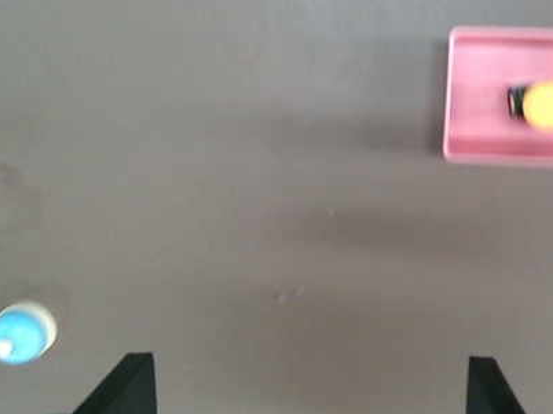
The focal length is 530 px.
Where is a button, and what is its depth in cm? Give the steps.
Position in the image: (545, 105)
Edge pixels: (547, 81), (547, 131)
Size in the image = 131 - 81 = 50 px
Real size: about 4.1 cm
Distance from the camera = focal length * real size / size in the image = 530 * 4.1 / 50 = 43.5 cm
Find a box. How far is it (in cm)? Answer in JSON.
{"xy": [472, 91], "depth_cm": 51.1}
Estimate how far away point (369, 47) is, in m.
0.51
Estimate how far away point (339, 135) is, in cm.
52.9
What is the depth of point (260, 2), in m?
0.50
